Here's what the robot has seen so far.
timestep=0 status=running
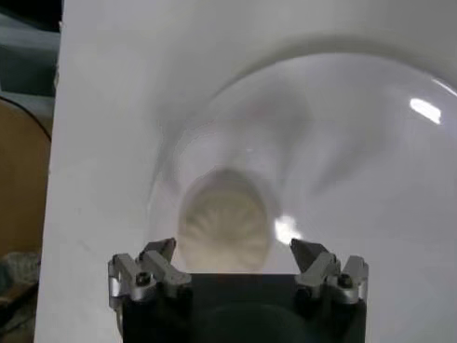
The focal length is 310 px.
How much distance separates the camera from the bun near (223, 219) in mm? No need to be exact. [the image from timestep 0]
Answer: Approximately 267 mm
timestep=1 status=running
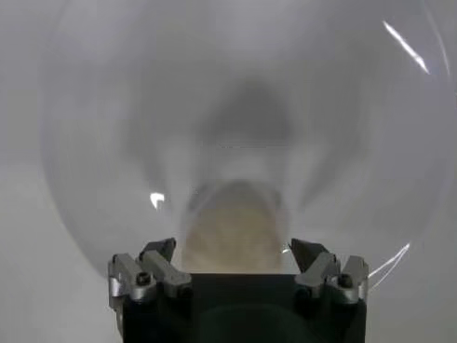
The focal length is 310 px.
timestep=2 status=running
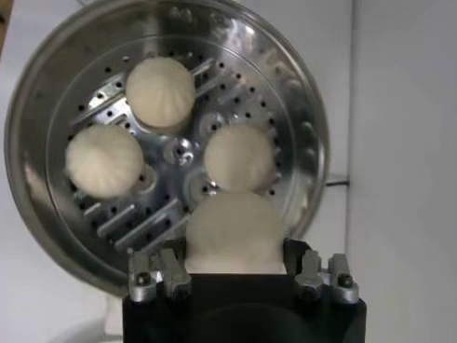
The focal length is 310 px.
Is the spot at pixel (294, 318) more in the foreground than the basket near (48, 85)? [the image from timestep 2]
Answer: Yes
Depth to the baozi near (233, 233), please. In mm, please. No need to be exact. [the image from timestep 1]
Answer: Approximately 258 mm
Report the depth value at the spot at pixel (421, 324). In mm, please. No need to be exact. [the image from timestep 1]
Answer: Approximately 283 mm
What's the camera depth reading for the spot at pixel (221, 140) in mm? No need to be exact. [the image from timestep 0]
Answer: Approximately 262 mm
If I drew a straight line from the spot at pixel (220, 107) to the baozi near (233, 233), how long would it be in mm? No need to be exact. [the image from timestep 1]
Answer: Approximately 105 mm
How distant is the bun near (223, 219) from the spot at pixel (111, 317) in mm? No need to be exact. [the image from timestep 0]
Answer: Approximately 151 mm
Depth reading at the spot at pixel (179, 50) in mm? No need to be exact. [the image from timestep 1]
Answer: Approximately 238 mm
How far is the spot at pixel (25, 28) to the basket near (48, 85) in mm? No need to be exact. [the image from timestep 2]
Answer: Approximately 283 mm
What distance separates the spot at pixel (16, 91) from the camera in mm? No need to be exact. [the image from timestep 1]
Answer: Approximately 237 mm
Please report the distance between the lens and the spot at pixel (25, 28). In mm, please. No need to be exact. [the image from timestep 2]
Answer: Approximately 485 mm
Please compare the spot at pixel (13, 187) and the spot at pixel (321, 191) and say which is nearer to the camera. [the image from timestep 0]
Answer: The spot at pixel (321, 191)
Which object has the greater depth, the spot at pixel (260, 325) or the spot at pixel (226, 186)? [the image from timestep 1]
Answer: The spot at pixel (226, 186)
